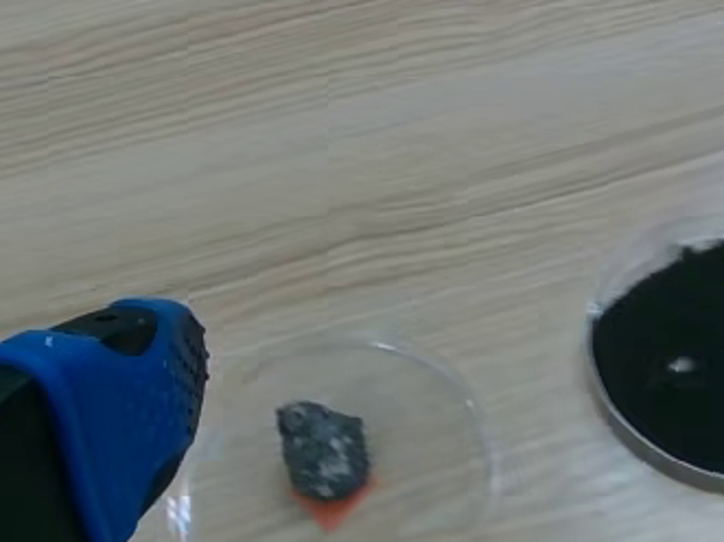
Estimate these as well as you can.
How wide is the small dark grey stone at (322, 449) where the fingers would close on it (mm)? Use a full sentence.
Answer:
Width-wise, the small dark grey stone at (322, 449) comes in at 24 mm.
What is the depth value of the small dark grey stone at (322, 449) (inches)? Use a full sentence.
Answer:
The small dark grey stone at (322, 449) is at a depth of 9.3 in.
